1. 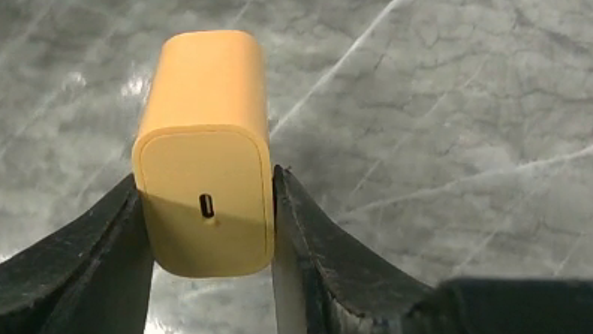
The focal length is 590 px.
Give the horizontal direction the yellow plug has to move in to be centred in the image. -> Right.
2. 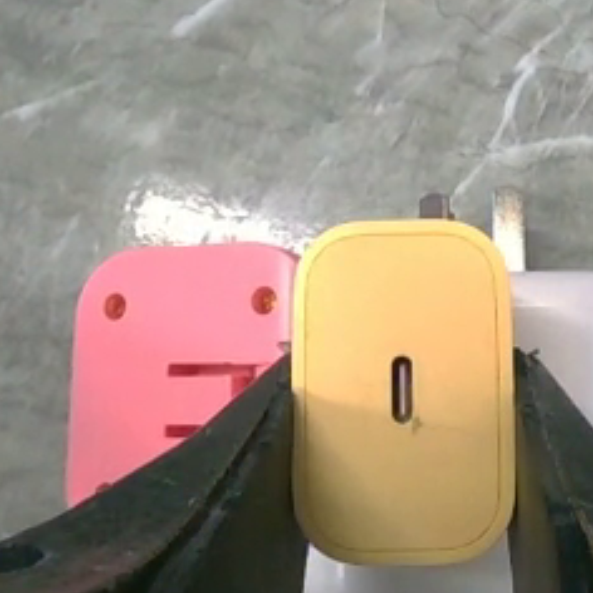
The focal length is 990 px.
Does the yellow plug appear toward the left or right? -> Right.
